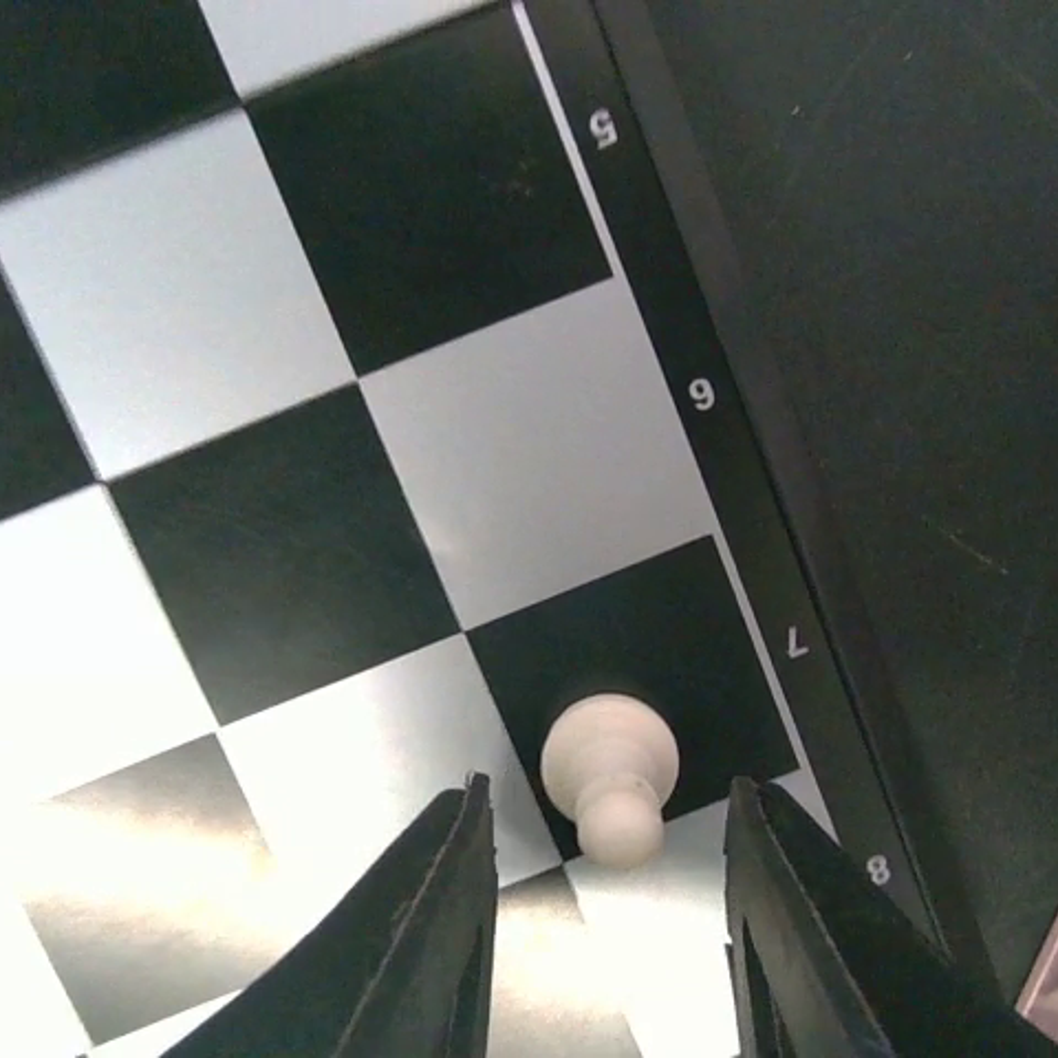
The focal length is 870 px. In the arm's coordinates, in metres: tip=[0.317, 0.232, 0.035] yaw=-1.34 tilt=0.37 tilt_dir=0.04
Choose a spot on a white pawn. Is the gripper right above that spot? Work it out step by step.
White pawn: at (611, 750)
Where the gripper would land: (611, 831)
Error right in the image ≈ 0.000 m
Error up in the image ≈ 0.009 m
Image right, in the arm's axes = (cos(yaw), sin(yaw)) = (cos(-1.34), sin(-1.34)) = (0.229, -0.973)
Image up, in the arm's axes = (-sin(yaw), cos(yaw)) = (0.973, 0.229)
Move = error right × image right + error up × image up = 0.000 × (0.229, -0.973) + 0.009 × (0.973, 0.229) = (0.009, 0.002) m
Target = tip + move = (0.317, 0.232) + (0.009, 0.002) = (0.326, 0.234) m
Distance to move = √(0.009² + 0.002²) = 0.009 m
Lined up (within 0.02 m)? 0.009 < 0.02, so yes
